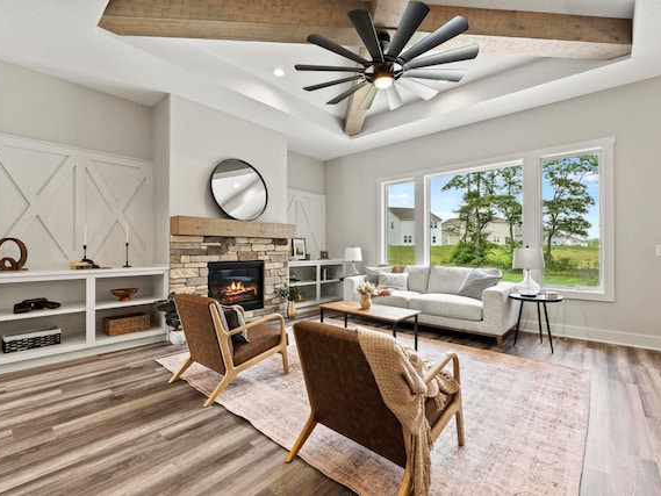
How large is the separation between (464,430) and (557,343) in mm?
2742

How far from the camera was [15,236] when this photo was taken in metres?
3.60

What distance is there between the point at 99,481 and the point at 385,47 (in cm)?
372

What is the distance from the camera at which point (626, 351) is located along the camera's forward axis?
3.61m

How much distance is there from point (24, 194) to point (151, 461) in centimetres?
345

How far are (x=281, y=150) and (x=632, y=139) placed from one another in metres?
4.82

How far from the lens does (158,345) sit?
13.2 feet

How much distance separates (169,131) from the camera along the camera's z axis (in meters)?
4.24

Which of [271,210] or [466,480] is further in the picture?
[271,210]

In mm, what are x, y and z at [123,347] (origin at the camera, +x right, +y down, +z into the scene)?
(-2417, 1169, 3846)

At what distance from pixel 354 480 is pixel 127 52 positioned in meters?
4.30

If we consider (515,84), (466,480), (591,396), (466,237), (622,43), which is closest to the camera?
(466,480)

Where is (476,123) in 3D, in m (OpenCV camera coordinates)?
(2.34, -1.98, 5.10)

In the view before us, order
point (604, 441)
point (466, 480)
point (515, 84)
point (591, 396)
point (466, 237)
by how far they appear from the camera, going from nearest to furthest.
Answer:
1. point (466, 480)
2. point (604, 441)
3. point (591, 396)
4. point (515, 84)
5. point (466, 237)

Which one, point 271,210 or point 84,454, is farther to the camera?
point 271,210

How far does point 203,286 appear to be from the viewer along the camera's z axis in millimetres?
4466

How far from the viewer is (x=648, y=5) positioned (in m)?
2.62

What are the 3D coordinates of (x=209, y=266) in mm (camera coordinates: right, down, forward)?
(-1685, 259, 4566)

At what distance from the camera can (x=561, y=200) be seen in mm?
4414

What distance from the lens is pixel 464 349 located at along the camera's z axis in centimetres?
379

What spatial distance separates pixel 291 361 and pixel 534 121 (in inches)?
183

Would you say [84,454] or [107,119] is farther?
[107,119]

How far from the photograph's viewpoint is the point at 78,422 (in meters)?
2.29
